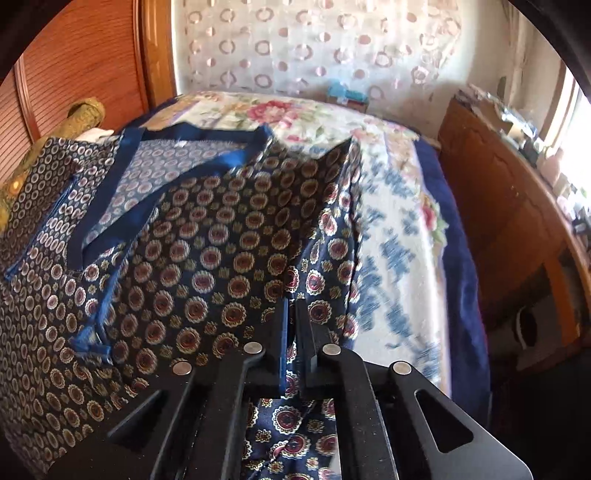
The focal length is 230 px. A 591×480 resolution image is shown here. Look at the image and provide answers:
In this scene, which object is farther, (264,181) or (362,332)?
(264,181)

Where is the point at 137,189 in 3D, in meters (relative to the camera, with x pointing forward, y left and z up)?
(0.189, 0.154, 0.056)

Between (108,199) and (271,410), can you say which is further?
(108,199)

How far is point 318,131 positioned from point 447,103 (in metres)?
1.398

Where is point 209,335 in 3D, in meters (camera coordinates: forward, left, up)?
(0.118, 0.046, -0.052)

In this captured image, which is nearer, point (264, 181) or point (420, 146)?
point (264, 181)

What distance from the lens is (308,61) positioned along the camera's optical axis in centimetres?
132.6

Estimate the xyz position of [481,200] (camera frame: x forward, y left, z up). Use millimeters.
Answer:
(940, -1098, 253)

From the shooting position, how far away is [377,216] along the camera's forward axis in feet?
0.634

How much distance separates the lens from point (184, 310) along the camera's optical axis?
126mm

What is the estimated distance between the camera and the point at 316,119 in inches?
35.95

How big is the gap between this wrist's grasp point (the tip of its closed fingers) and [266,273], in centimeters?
2.8

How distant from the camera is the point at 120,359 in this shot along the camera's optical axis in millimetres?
100

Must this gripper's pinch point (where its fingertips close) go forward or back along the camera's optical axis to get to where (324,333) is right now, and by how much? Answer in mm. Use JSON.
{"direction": "back", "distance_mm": 43}

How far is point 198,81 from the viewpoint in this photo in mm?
1559

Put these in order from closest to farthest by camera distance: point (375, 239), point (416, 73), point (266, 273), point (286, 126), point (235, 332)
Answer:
point (235, 332) → point (266, 273) → point (375, 239) → point (286, 126) → point (416, 73)

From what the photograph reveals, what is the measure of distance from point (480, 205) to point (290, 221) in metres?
1.357

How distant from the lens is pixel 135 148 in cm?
24.1

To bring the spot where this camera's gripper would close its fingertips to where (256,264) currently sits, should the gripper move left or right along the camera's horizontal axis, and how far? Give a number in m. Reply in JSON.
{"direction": "left", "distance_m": 0.023}

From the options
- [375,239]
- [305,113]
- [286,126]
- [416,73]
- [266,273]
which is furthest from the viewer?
[416,73]

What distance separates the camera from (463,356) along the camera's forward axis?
32.9cm

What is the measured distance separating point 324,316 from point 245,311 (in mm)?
46

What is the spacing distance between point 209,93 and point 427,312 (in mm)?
1429

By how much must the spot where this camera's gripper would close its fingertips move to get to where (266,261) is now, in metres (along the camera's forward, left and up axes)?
(0.018, 0.016, 0.026)

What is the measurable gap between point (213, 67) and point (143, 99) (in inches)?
37.29

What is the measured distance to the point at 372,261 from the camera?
6.42 inches

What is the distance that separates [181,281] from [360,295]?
0.392ft
